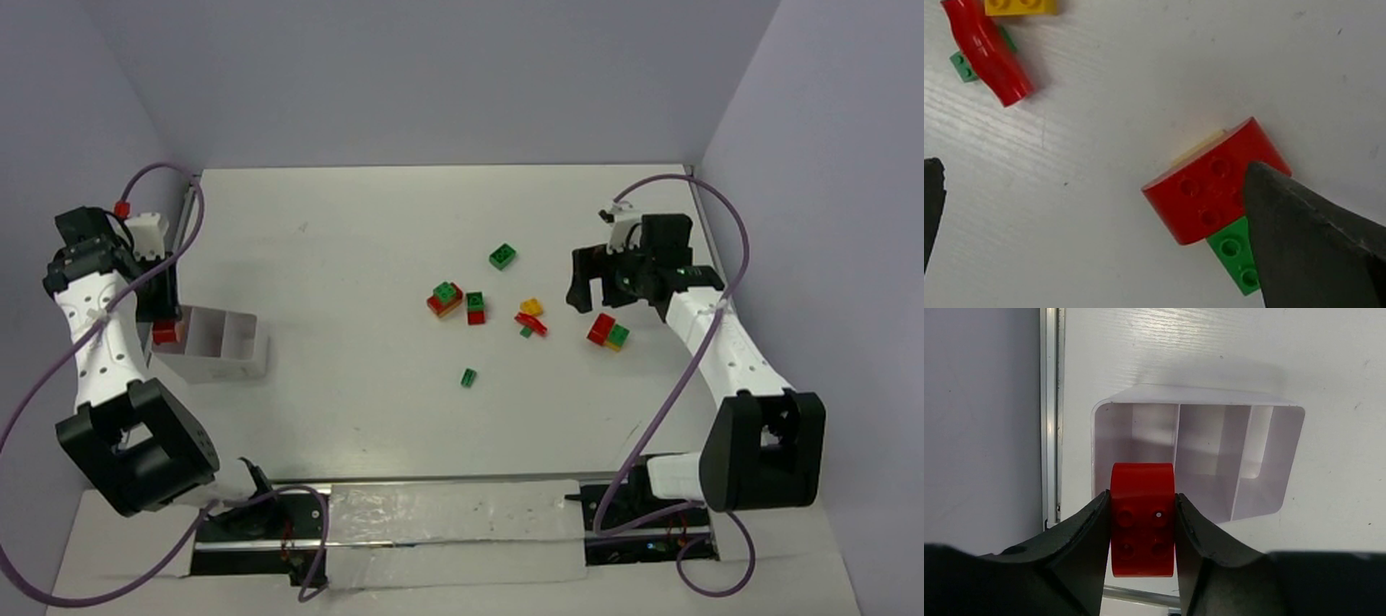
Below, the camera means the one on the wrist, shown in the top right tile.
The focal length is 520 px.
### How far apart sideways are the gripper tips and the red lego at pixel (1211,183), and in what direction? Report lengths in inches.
About 1.9 inches right.

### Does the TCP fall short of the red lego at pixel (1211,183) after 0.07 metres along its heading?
No

